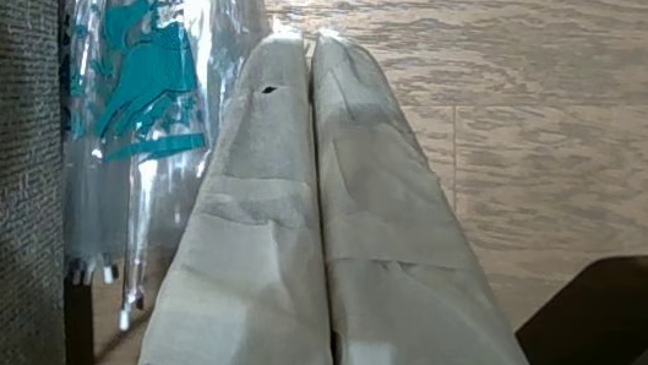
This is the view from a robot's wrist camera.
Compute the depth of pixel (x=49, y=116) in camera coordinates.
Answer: Depth: 42.1 centimetres.
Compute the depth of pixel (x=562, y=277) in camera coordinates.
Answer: Depth: 60.6 centimetres.
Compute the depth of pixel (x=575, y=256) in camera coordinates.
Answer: Depth: 60.5 centimetres.
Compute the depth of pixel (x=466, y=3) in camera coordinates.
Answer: Depth: 57.2 centimetres.
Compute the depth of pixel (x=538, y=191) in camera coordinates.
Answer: Depth: 59.6 centimetres.
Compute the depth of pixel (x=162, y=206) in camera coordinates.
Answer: Depth: 48.5 centimetres.
